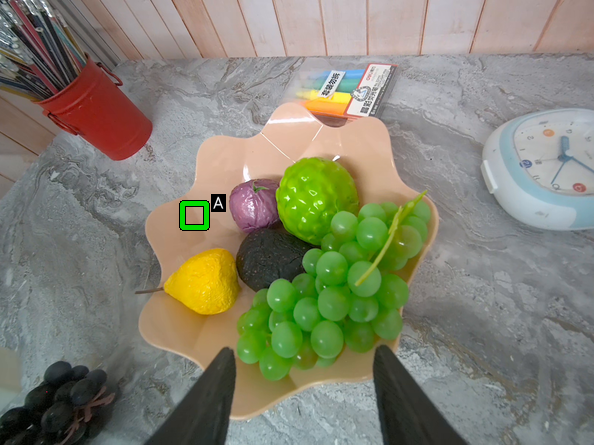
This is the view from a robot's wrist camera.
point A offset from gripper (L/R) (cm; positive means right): -11.2
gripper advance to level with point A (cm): 17.9
